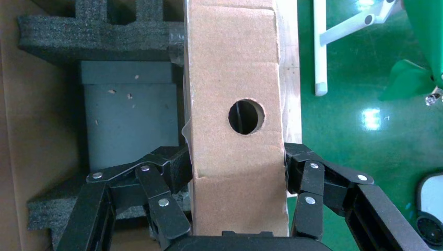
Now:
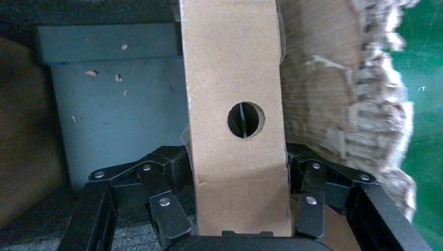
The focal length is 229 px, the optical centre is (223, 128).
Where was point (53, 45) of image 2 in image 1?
[88, 73]
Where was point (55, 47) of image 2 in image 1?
[90, 74]
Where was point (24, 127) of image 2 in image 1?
[62, 127]
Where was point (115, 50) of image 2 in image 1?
[129, 78]
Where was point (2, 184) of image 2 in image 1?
[48, 165]
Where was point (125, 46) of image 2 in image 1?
[137, 76]
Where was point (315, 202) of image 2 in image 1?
on the gripper
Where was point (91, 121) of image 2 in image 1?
[108, 125]
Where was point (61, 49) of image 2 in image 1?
[93, 76]
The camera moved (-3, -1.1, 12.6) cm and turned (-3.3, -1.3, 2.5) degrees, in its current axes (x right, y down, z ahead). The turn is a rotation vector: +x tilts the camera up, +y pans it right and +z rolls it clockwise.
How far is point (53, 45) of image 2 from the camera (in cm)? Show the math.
In image 1: (88, 73)
Lens distortion: small
Corrected for the turn = (88, 73) rotated by (3.3, 1.3, -2.5) degrees = (90, 66)
Parallax in x = 90 - 53 = 37 px
Pixels from centre = 90 - 223 = -133 px
Depth = (focal length · move right - pixels from centre · move ahead) / parallax = (229 · (-3) - (-133) · 12.6) / 37 = (-687 - (-1675.8)) / 37 = 988.8 / 37 = 26.7 cm
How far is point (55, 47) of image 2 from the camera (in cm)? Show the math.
In image 1: (90, 74)
Lens distortion: small
Corrected for the turn = (90, 74) rotated by (3.3, 1.3, -2.5) degrees = (92, 66)
Parallax in x = 92 - 55 = 37 px
Pixels from centre = 92 - 223 = -131 px
Depth = (focal length · move right - pixels from centre · move ahead) / parallax = (229 · (-3) - (-131) · 12.6) / 37 = (-687 - (-1650.6)) / 37 = 963.6 / 37 = 26.0 cm
